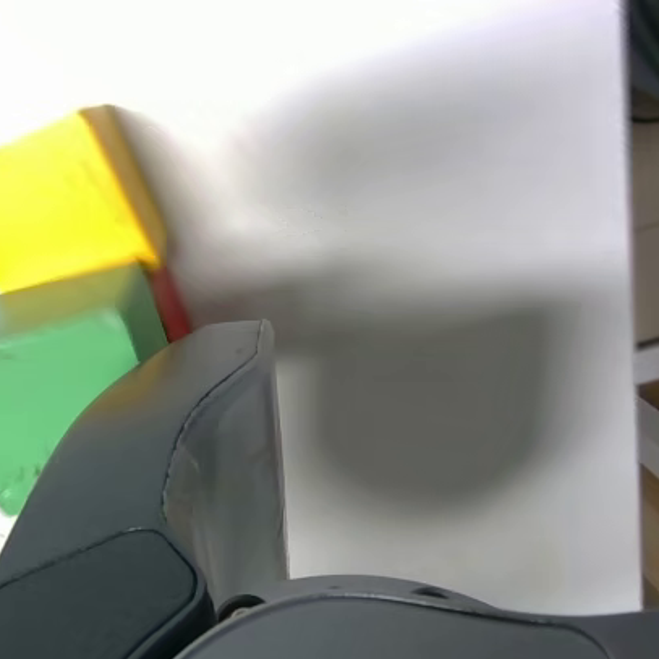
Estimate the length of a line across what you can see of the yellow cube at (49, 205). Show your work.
Actual span ≈ 3.2 cm
Edges: (20, 139), (78, 272)
Span in pixels = √((78 − 20)² + (272 − 139)²) = 145 px
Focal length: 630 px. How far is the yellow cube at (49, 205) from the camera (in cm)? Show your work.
Distance from the camera = focal length × actual span / span in pixels = 630 × 3.2 / 145 = 13.9 cm
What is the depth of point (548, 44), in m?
0.18
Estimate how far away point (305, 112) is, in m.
0.18
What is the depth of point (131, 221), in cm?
15.1
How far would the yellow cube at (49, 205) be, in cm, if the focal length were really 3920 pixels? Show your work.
Distance from the camera = focal length × actual span / span in pixels = 3920 × 3.2 / 145 = 86.5 cm
